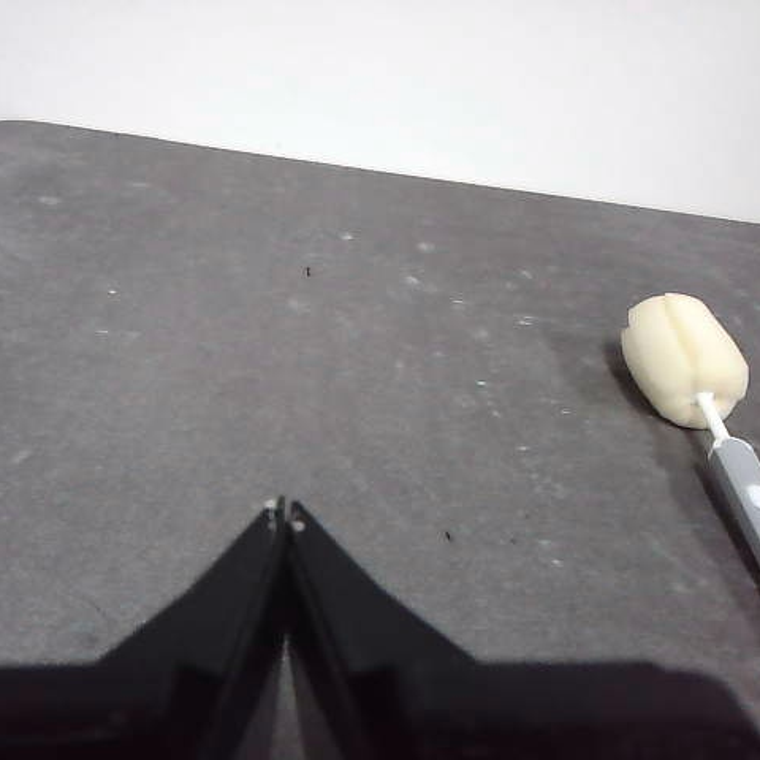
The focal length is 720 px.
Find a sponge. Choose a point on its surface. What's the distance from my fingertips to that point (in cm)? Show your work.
Where the fingertips would meet: pixel (283, 526), depth ≈ 13.3 cm
Sponge: pixel (681, 355), depth ≈ 38.2 cm
Forward = object depth - fingertip depth = 38.2 - 13.3 = 24.9 cm
Right of the fingertips ≈ 21.0 cm
Down from the fingertips ≈ -4.1 cm
Straight-line distance = √(forward² + right² + down²) = √(24.9² + 21.0² + (-4.1)²) = 32.8 cm
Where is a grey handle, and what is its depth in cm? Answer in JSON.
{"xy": [744, 483], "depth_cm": 32.7}
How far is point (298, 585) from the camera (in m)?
0.102
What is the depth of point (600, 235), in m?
0.657
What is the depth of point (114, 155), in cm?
67.7
